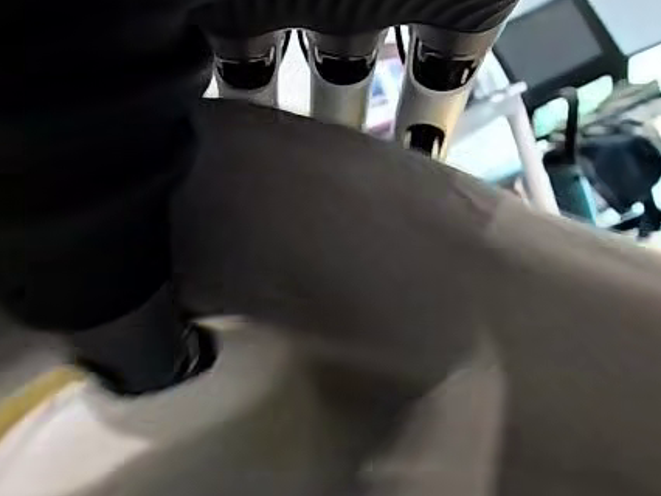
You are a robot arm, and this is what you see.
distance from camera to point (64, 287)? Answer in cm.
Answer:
7.1 centimeters or so.
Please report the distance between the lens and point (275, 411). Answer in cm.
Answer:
It's about 11.2 centimeters away.
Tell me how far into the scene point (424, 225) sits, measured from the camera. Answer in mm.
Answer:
Point (424, 225) sits about 89 millimeters away.
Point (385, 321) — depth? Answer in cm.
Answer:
The depth is 9.4 centimeters.
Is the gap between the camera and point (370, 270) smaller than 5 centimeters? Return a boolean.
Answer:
false
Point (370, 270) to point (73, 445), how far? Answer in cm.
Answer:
Approximately 9.3 centimeters.
